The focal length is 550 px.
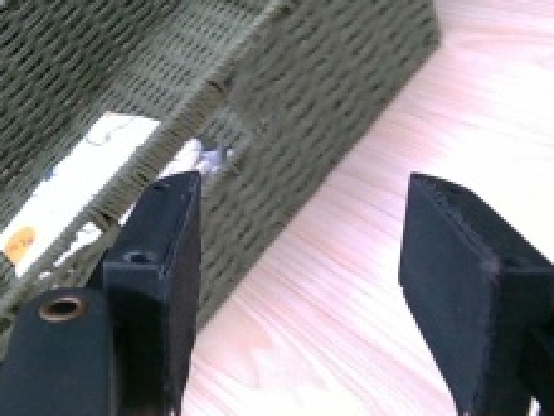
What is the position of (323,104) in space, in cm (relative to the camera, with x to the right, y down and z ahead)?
(2.7, -6.1, 32.2)

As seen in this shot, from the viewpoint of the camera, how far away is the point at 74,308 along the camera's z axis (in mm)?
68

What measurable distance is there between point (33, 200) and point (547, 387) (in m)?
0.427

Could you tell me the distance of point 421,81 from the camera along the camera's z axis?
36.4 centimetres

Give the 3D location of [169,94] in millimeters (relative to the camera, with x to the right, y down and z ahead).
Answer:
(-90, -96, 454)

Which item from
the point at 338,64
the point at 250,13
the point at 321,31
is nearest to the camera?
the point at 321,31

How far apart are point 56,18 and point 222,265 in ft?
0.892

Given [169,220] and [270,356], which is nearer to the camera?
[169,220]

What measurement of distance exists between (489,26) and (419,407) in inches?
9.76

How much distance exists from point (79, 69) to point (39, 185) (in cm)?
11.3

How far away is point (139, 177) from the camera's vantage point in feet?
0.838

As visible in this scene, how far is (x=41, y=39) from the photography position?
438 millimetres

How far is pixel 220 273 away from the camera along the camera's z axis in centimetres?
32.4

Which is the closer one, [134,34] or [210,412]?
[210,412]

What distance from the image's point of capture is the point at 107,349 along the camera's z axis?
0.197 feet

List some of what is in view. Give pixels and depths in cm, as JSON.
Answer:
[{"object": "packet", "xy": [81, 167], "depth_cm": 41.7}, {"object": "basket", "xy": [321, 34], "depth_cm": 29.5}]

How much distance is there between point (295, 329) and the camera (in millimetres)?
311

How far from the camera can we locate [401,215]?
321 mm
